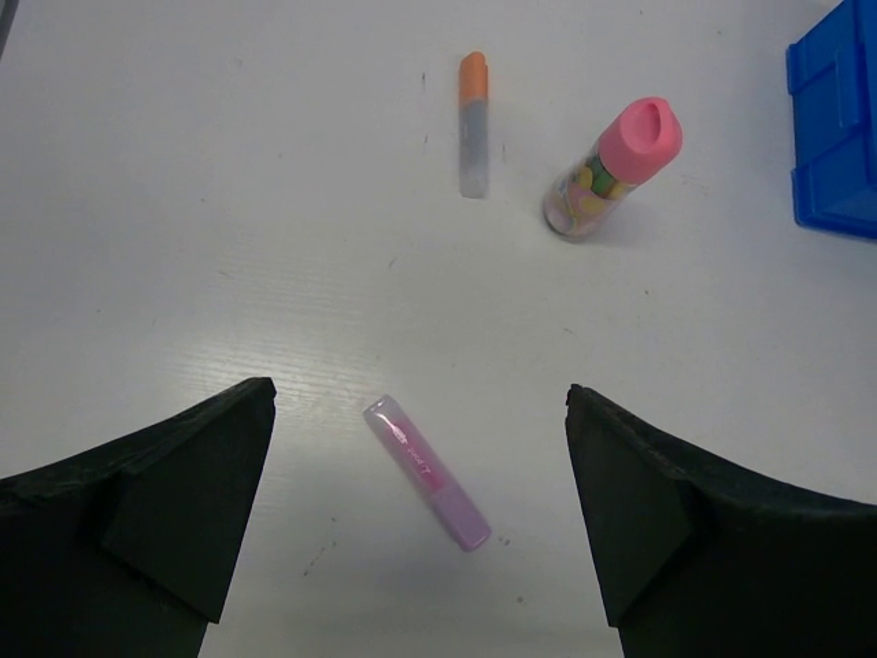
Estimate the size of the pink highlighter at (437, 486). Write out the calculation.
Real size ~ 11.6 cm
Edge pixels: (375, 403), (480, 544)
Size in pixels = sqrt((480 - 375)**2 + (544 - 403)**2) = 176 px
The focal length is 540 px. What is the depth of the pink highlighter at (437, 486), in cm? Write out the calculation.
Distance from the camera = focal length * real size / size in pixels = 540 * 11.6 / 176 = 35.6 cm
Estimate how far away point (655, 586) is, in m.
0.087
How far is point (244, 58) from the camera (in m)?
0.406
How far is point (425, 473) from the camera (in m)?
0.356
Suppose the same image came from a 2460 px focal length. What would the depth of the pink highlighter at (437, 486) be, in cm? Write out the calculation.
Distance from the camera = focal length * real size / size in pixels = 2460 * 11.6 / 176 = 162.1 cm
